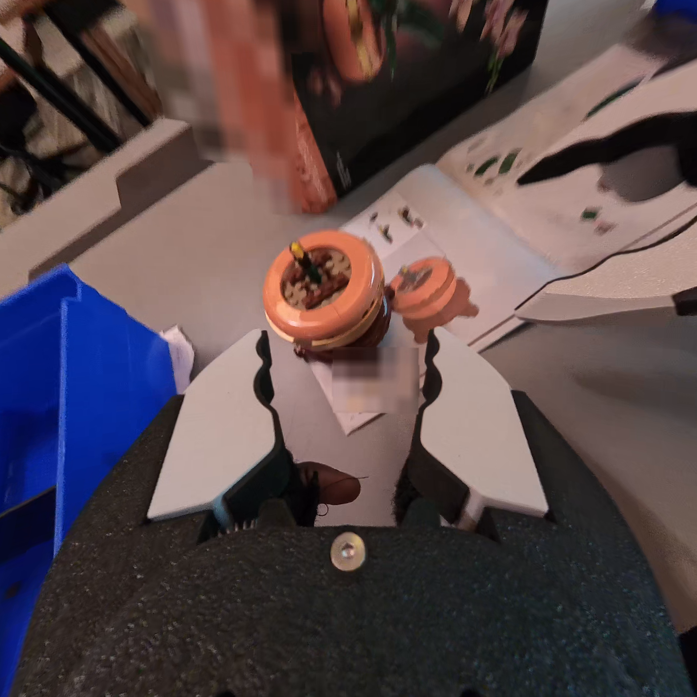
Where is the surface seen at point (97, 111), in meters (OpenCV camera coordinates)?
(-2.014, -1.903, 2.349)

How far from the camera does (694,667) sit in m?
0.135

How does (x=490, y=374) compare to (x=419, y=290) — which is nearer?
(x=490, y=374)

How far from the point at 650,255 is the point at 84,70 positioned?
14.496 ft

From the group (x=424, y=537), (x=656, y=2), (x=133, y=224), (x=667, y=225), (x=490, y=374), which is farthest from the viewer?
(x=133, y=224)

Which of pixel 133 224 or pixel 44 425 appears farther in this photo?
pixel 133 224

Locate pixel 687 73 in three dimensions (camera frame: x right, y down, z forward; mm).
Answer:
(133, -108, 115)

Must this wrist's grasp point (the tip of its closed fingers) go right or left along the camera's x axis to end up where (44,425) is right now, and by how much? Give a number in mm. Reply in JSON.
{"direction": "left", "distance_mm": 306}

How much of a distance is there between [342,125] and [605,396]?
0.920 feet

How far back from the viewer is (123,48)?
2665 millimetres

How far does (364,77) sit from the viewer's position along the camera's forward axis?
22.6 centimetres

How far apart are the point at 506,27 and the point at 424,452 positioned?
0.369 metres

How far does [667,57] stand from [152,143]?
625mm

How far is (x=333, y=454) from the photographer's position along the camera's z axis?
0.215 meters

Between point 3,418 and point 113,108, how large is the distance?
3.187m

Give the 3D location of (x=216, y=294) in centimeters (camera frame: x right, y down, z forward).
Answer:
(-13.9, -5.7, 30.7)

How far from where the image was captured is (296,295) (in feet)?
0.619

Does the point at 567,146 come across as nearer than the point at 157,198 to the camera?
Yes

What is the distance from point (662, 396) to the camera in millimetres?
173

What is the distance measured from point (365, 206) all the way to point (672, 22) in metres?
0.316

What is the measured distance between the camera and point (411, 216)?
0.267 meters

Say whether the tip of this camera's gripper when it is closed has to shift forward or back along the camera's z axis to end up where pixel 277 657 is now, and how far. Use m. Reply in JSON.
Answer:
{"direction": "back", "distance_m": 0.105}

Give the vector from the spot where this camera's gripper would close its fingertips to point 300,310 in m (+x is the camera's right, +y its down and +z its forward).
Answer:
(-0.030, -0.014, 0.034)

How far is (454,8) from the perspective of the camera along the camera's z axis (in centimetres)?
22.1

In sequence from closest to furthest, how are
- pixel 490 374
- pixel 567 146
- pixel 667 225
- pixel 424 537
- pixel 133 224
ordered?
1. pixel 424 537
2. pixel 490 374
3. pixel 567 146
4. pixel 667 225
5. pixel 133 224

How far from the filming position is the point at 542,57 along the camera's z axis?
0.293m

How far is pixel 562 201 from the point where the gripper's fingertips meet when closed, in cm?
22.1
